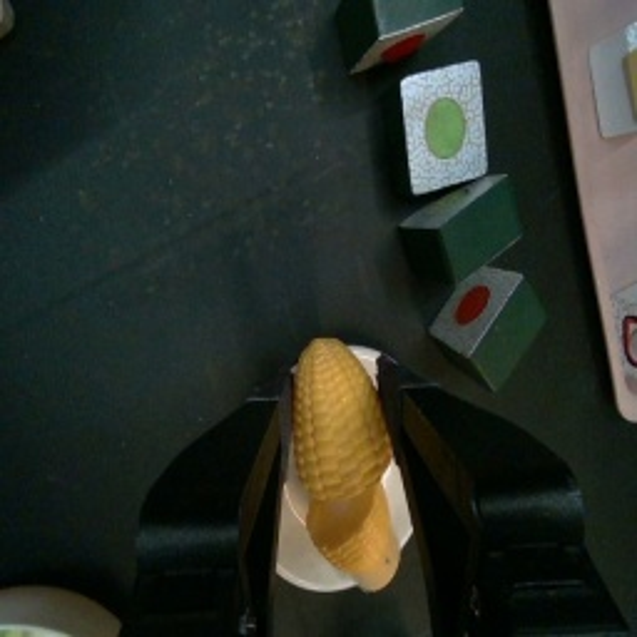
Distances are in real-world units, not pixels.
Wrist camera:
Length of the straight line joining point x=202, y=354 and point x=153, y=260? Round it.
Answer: 4 cm
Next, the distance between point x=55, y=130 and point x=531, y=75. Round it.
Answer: 25 cm
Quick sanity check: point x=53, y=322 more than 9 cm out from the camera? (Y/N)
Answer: Y
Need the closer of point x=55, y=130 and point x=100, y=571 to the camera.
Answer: point x=55, y=130
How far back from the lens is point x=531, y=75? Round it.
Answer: 22 cm
